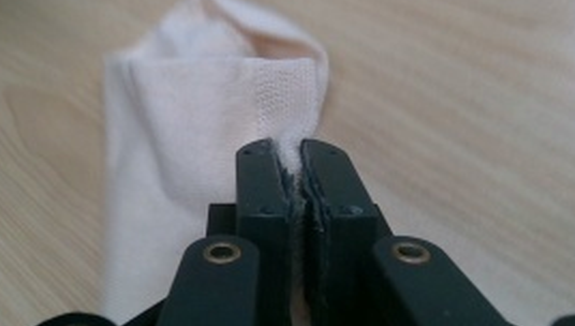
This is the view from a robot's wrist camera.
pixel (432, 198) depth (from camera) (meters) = 0.138
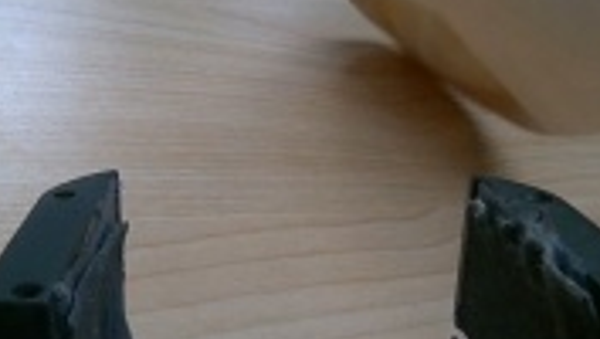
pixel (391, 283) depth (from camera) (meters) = 0.183
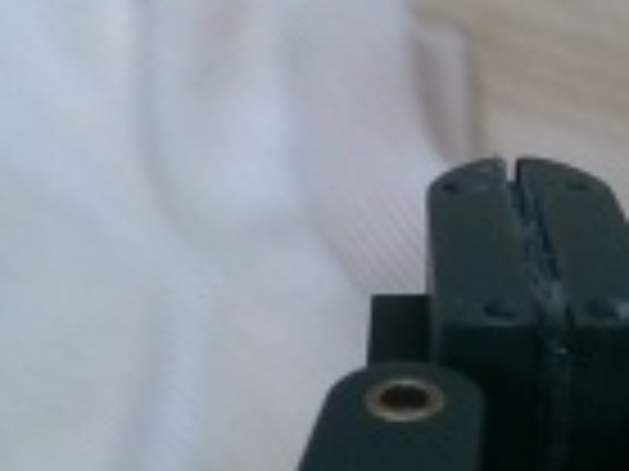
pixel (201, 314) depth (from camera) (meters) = 0.137
